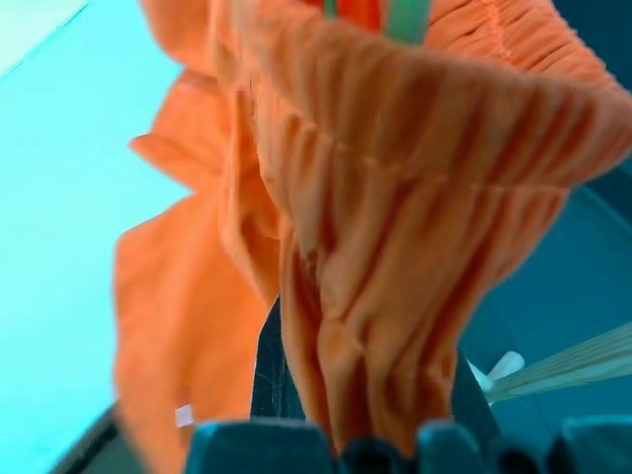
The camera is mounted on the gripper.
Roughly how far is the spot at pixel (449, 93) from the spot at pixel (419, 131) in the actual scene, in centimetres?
0.9 centimetres
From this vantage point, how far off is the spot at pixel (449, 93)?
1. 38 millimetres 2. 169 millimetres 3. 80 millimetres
3
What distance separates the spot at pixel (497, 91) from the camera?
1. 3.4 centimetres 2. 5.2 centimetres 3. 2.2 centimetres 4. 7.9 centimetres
4
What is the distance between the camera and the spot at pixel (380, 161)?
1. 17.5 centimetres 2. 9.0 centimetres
2
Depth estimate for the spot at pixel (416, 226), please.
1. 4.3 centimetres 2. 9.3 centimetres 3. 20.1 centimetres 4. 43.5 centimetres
2
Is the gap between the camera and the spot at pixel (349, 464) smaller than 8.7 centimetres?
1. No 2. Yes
2
